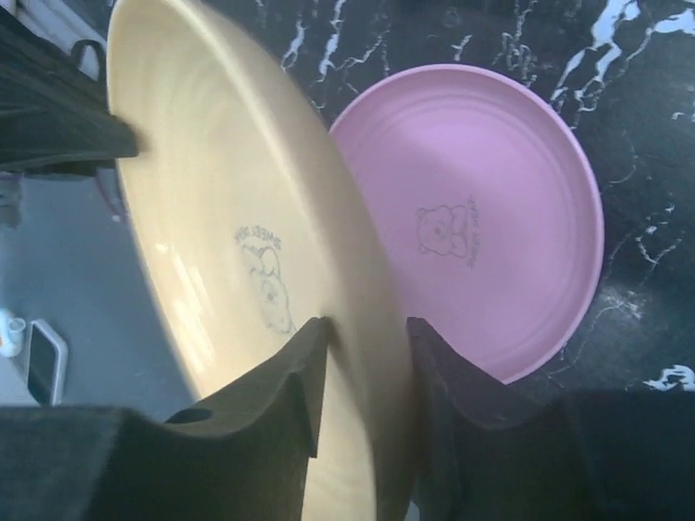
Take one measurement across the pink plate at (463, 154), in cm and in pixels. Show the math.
True size: about 18.1 cm
Edge pixels: (426, 66), (546, 360)
Size in pixels = sqrt((546 - 426)^2 + (360 - 66)^2) = 318 px
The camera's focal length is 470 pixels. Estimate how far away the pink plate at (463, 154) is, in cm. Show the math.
Depth = focal length * true size / size in pixels = 470 * 18.1 / 318 = 26.8 cm
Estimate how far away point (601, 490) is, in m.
0.030
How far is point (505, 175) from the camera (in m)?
0.275
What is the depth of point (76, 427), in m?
0.032
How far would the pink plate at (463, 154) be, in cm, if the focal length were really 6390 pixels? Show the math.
Depth = focal length * true size / size in pixels = 6390 * 18.1 / 318 = 363.7 cm
